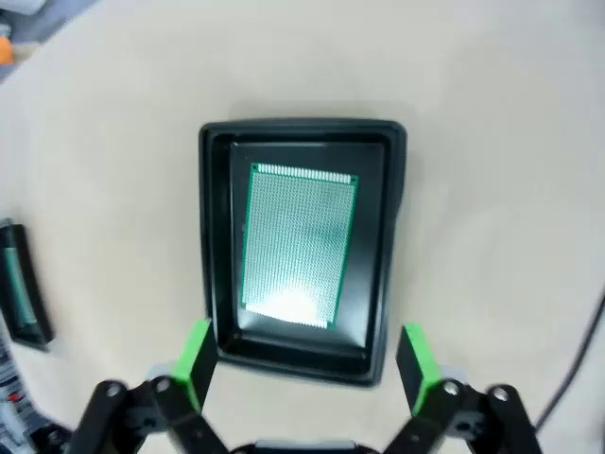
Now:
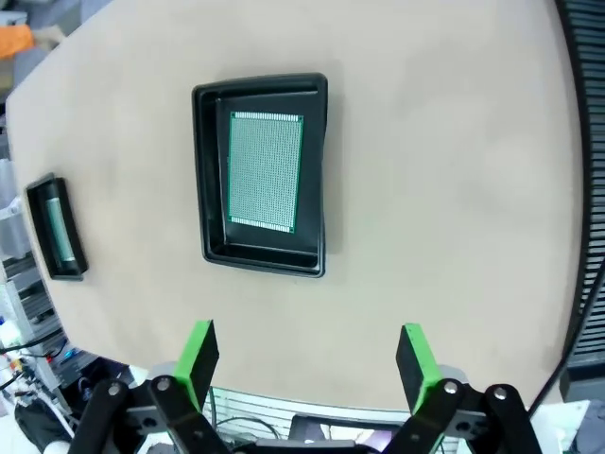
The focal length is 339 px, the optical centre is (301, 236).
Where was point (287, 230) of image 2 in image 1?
[325, 324]
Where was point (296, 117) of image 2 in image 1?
[347, 178]
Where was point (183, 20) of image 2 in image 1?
[188, 30]
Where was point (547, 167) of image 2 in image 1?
out of view
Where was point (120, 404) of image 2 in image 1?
on the gripper
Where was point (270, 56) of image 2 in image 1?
[313, 88]
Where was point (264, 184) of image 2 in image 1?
[295, 262]
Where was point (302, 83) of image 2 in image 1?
[365, 132]
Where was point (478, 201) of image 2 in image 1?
[558, 286]
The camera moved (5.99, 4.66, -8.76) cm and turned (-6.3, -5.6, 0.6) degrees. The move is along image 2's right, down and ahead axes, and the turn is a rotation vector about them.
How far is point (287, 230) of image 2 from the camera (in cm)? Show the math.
Same point in image 1: (325, 324)
Lens distortion: small
Without the rotation = (325, 324) rotated by (6.3, 5.6, -0.6) degrees = (358, 286)
Parallax in x = 358 - 287 = 71 px
Pixels from centre = 358 - 301 = 57 px
Depth = (focal length · move right - pixels from centre · move ahead) / parallax = (339 · 5.99 - 57 · (-8.76)) / 71 = (2030.61 - (-499.32)) / 71 = 2529.93 / 71 = 35.6 cm
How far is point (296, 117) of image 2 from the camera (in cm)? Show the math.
Same point in image 1: (347, 178)
Lens distortion: small
Without the rotation = (347, 178) rotated by (6.3, 5.6, -0.6) degrees = (382, 137)
Parallax in x = 382 - 296 = 86 px
Pixels from centre = 382 - 301 = 81 px
Depth = (focal length · move right - pixels from centre · move ahead) / parallax = (339 · 5.99 - 81 · (-8.76)) / 86 = (2030.61 - (-709.56)) / 86 = 2740.17 / 86 = 31.9 cm
